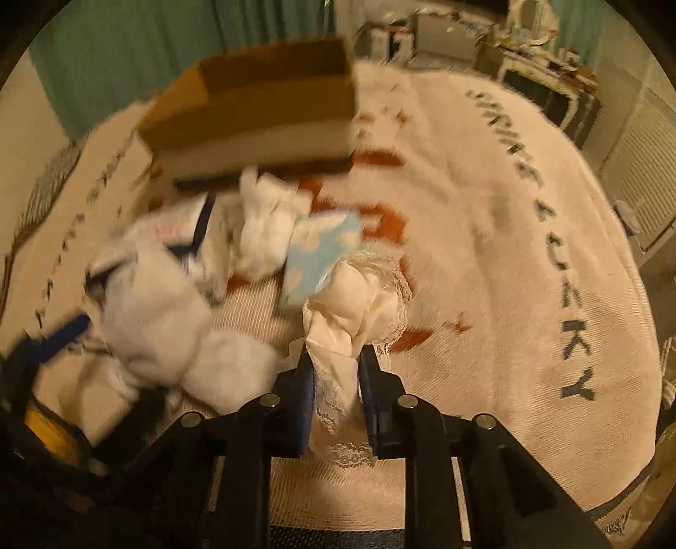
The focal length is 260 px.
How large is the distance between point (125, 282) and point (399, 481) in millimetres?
201

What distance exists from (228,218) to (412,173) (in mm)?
193

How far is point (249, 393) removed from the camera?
0.13m

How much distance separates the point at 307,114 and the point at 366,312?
6.99 inches

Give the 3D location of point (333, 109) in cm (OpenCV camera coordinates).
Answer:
(-0.3, -14.9, 18.8)

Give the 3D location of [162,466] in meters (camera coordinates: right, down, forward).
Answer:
(-0.050, 0.052, 0.048)

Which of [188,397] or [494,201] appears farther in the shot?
[494,201]

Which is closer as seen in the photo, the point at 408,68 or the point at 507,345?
the point at 507,345

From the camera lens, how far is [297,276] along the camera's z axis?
0.549ft

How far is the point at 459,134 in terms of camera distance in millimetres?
272

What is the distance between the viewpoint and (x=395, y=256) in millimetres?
204

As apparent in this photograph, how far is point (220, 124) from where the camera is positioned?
0.607ft

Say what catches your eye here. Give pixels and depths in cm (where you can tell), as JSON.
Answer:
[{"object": "cream lace cloth", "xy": [355, 313]}, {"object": "patterned cream blanket", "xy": [507, 254], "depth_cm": 19.8}, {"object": "light blue tissue pack", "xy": [321, 258], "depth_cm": 17.0}, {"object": "open cardboard box", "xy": [258, 114], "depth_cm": 18.3}, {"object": "crumpled white cloth", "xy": [266, 228], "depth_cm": 17.9}]

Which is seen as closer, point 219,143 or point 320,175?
point 219,143

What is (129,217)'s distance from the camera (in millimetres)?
271

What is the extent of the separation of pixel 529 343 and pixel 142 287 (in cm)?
25.4

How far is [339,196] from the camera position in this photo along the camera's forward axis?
0.795 ft

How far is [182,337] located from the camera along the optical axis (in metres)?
0.11
